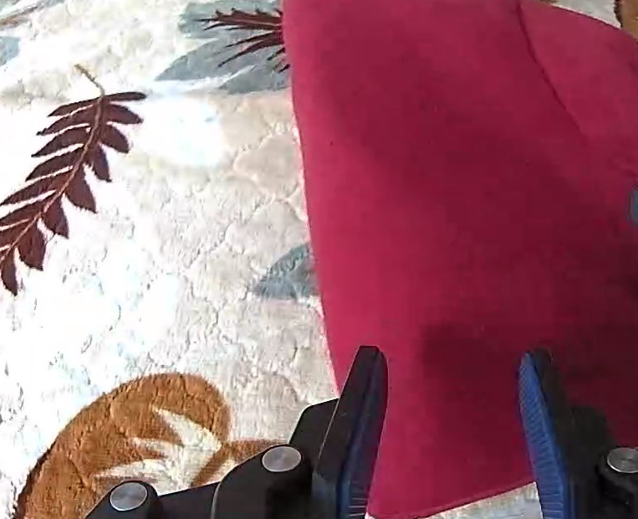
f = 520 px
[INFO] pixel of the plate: No plate visible.
[INFO] the red garment at x=502, y=231 camera depth: 6 inches.
[INFO] leaf-print blanket position in the image: x=40, y=197
[INFO] the spot at x=554, y=193 / the spot at x=334, y=174 distance: 3 inches.
